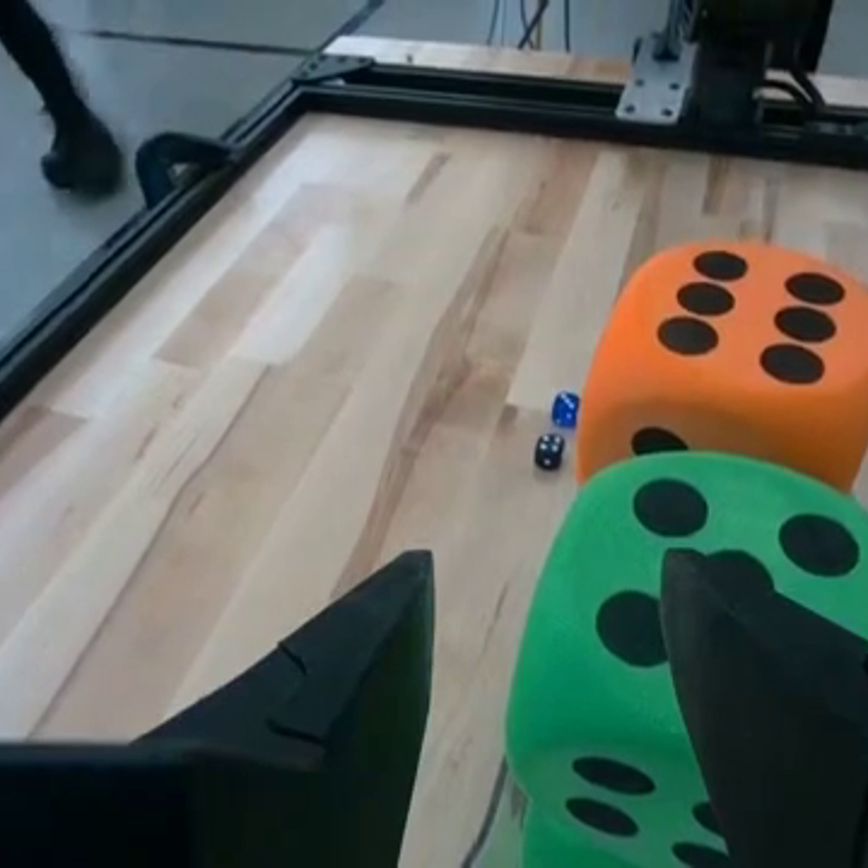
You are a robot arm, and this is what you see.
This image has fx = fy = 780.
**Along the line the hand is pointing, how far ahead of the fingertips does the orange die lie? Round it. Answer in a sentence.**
Looking down the gripper's axis, the fingertips are behind the orange die by 0.11 meters.

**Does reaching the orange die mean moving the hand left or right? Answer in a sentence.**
In this image, the orange die sits on the gripper's right.

